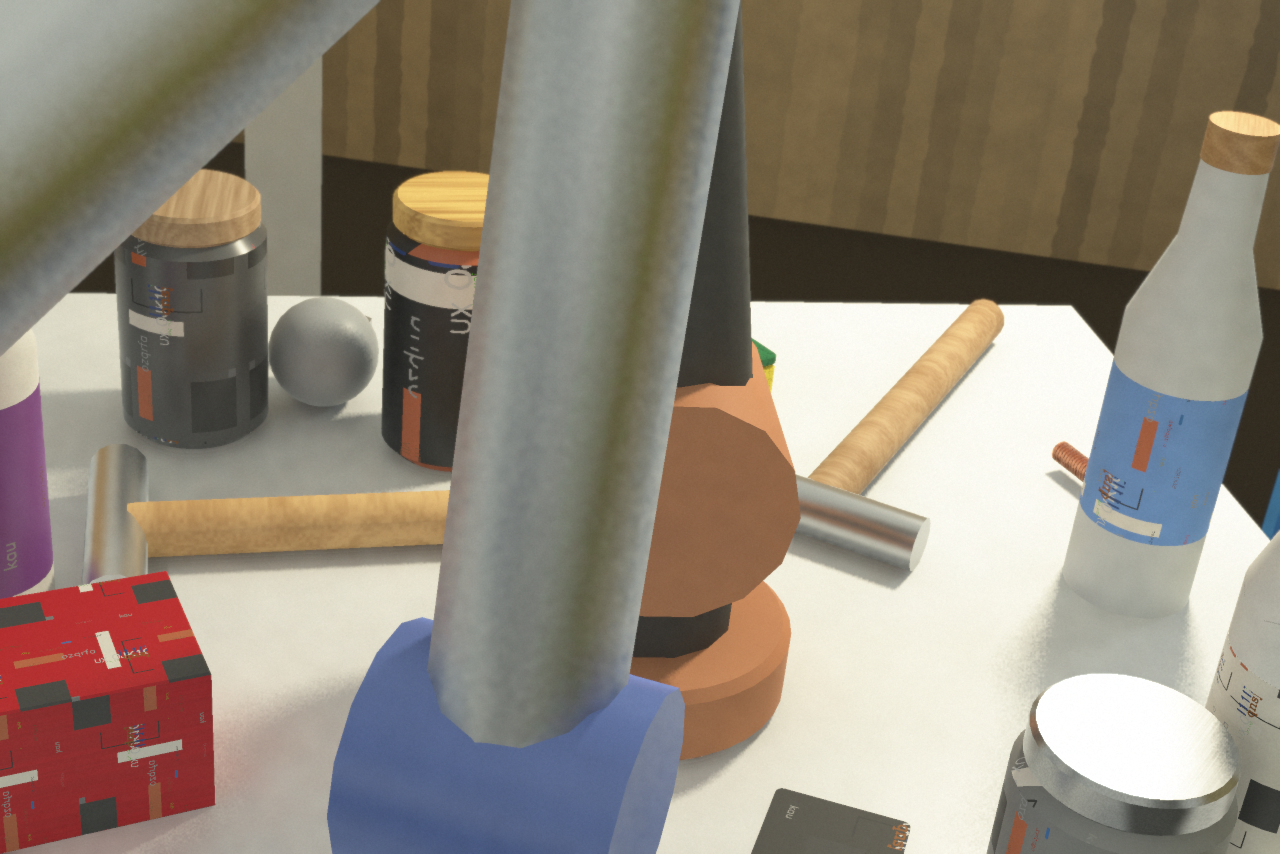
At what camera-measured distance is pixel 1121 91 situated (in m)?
3.012

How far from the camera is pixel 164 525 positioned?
0.801 meters

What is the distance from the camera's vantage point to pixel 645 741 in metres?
0.521

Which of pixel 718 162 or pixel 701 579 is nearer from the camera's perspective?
pixel 718 162

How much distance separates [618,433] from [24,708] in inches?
10.18

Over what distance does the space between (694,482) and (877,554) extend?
21.5 cm

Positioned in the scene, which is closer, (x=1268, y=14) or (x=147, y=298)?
(x=147, y=298)

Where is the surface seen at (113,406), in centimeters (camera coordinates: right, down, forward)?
(-27.0, -1.1, 93.1)

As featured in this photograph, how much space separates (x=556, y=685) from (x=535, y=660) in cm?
1.1

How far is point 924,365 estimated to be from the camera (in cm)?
100.1

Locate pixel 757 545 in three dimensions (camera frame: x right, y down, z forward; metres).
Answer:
(0.044, 0.045, 0.684)

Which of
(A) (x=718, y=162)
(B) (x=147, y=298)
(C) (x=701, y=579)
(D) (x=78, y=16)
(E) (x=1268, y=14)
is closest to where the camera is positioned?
(D) (x=78, y=16)

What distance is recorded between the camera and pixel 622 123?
0.463 m

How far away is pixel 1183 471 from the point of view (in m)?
0.807

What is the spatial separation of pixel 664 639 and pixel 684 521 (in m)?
0.067

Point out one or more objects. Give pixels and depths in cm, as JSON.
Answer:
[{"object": "hammer", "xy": [881, 440], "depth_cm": 92.6}, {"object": "bottle", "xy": [1176, 389], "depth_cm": 78.9}]

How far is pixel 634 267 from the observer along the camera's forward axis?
477mm

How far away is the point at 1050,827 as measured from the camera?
58.9cm
